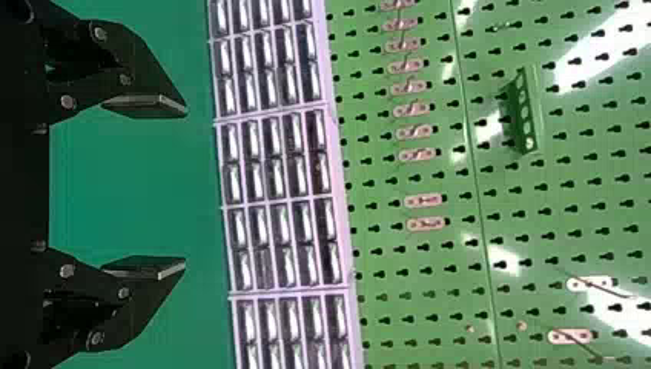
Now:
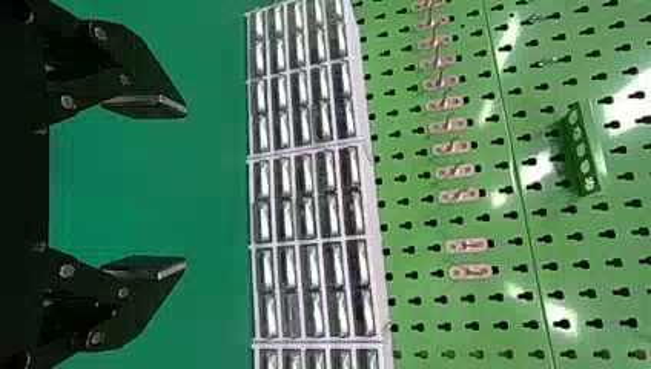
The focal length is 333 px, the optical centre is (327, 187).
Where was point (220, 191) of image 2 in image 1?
[189, 155]
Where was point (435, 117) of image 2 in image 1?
[396, 79]
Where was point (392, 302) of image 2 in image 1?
[356, 253]
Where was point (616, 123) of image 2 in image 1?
[556, 87]
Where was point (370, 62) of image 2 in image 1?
[334, 21]
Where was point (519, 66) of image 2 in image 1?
[476, 30]
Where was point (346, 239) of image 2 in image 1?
[313, 197]
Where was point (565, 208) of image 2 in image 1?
[509, 165]
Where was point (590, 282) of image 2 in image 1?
[525, 228]
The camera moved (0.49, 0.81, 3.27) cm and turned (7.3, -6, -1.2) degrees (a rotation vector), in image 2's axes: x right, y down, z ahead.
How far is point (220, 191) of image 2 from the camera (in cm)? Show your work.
In image 1: (189, 155)
Lens distortion: small
Corrected for the turn = (189, 155) rotated by (-7.3, 6, 1.2) degrees = (229, 196)
Disparity in x = 229 - 220 = 9 px, too small to triangulate
Estimated depth ≈ 54.9 cm
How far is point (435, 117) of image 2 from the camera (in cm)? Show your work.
In image 1: (396, 79)
Lens distortion: small
Corrected for the turn = (396, 79) rotated by (-7.3, 6, 1.2) degrees = (432, 124)
Disparity in y = 124 - 117 = 7 px, too small to triangulate
Estimated depth ≈ 70.6 cm
